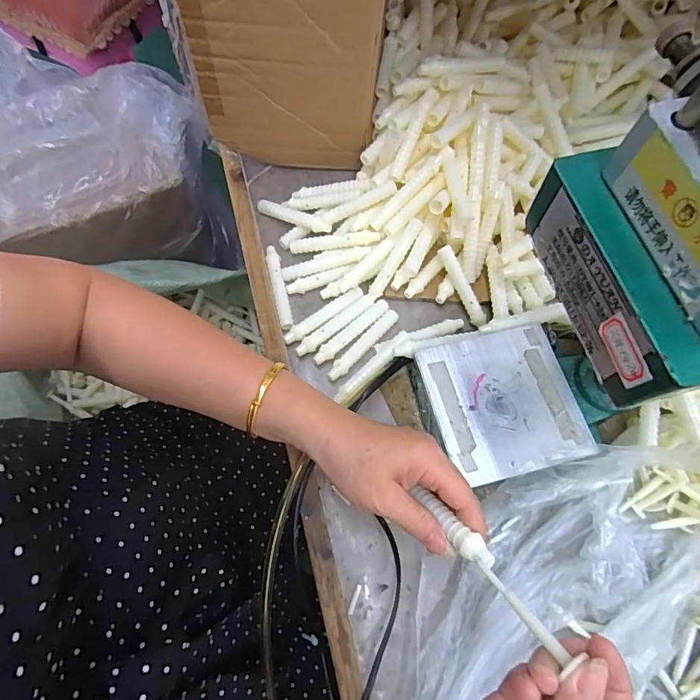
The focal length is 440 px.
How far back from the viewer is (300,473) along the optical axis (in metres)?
0.366

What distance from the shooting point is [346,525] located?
14.70 inches

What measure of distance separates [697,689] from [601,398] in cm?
21.9

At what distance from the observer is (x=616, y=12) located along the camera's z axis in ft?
1.611

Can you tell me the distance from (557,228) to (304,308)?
308 millimetres

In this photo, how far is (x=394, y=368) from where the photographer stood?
15.80 inches

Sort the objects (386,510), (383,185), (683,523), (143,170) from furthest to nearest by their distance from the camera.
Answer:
(143,170)
(383,185)
(683,523)
(386,510)

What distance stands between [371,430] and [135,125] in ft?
2.458

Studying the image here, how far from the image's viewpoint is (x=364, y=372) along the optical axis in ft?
1.336

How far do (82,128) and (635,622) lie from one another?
945 millimetres

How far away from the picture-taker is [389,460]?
0.910 ft

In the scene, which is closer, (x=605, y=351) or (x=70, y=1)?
(x=605, y=351)

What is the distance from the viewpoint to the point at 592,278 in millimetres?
159

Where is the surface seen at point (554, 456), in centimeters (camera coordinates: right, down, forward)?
(16.0, 8.3, 34.4)

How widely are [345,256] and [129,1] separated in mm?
918

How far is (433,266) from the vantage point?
1.474 feet

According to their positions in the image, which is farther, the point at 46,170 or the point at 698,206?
the point at 46,170

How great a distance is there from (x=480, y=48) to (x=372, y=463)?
44.6 cm

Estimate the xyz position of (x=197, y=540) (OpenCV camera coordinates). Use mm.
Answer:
(-118, 148, 341)

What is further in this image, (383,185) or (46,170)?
(46,170)

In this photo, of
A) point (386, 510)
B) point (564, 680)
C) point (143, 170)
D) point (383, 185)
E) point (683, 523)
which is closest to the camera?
point (564, 680)

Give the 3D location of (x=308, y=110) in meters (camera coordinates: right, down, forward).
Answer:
(-0.042, -0.241, 0.442)

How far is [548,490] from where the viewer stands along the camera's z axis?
35.0cm
